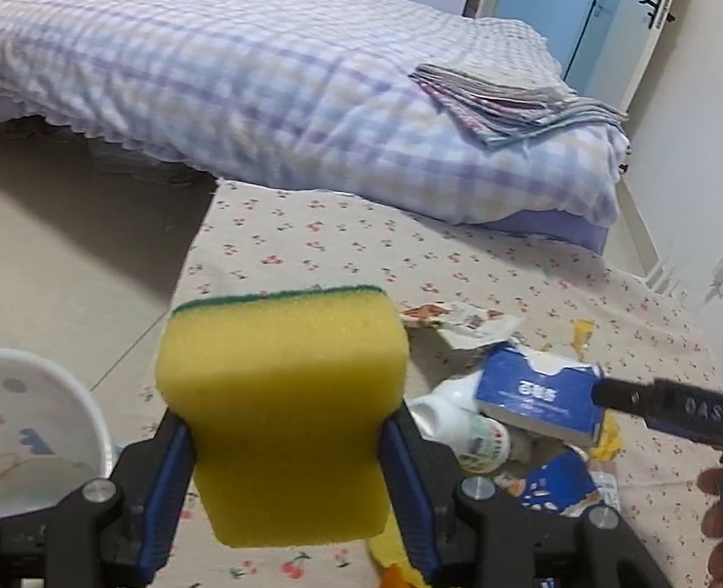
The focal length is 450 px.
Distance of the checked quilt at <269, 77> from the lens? Looks like 52.6 cm.
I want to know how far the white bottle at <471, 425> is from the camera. Close to 24.0 cm.
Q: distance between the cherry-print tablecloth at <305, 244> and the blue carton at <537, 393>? About 24.7 cm.
